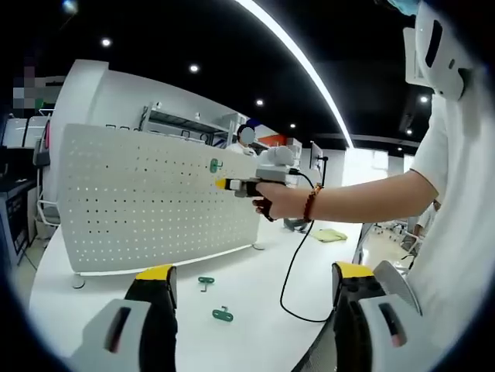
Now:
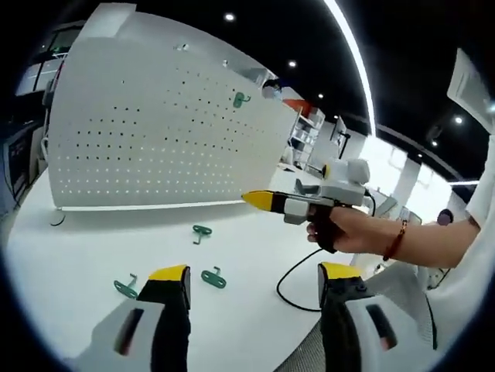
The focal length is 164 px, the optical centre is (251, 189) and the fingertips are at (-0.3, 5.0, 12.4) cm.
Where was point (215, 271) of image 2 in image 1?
[223, 309]
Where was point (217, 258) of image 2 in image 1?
[224, 299]
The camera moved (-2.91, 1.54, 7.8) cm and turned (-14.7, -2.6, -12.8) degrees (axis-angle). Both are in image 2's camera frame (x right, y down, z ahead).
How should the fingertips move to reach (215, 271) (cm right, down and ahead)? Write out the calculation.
Same point in image 1: (223, 309)
Lens distortion: too large to triangulate
Depth ≈ 26.9 cm
Right of the camera ≈ -6.7 cm
Down from the camera ≈ 15.0 cm
From the fingertips = (right, down, depth) - fingertips = (-6.7, 15.0, 26.9) - (-0.3, 5.0, 12.4) = (-6.4, 10.0, 14.5) cm
If I closed now, would that point be between the fingertips? no
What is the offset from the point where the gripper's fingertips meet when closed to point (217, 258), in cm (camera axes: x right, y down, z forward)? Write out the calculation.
Same point in image 1: (224, 299)
Lens distortion: too large to triangulate
Depth ≈ 30.4 cm
Right of the camera ≈ -6.8 cm
Down from the camera ≈ 13.8 cm
From the fingertips = (right, down, depth) - fingertips = (-6.8, 13.8, 30.4) - (-0.3, 5.0, 12.4) = (-6.5, 8.8, 18.0) cm
If I closed now, would that point be between the fingertips? no
